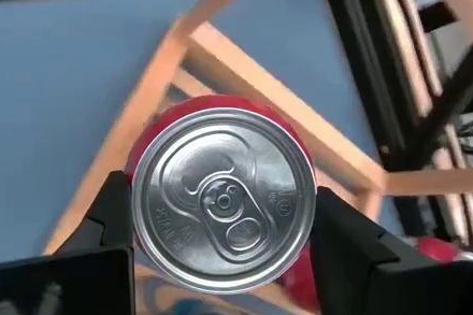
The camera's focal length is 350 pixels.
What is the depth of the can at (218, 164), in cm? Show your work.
Real span ≈ 5.3 cm
Endpoints: (208, 96), (238, 292)
Apparent span = √((238 − 208)² + (292 − 96)²) = 198 px
Distance = focal length × real span ÷ apparent span = 350 × 5.3 ÷ 198 = 9.4 cm
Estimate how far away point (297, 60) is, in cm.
33.7
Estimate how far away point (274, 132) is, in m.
0.092
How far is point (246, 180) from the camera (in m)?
0.094
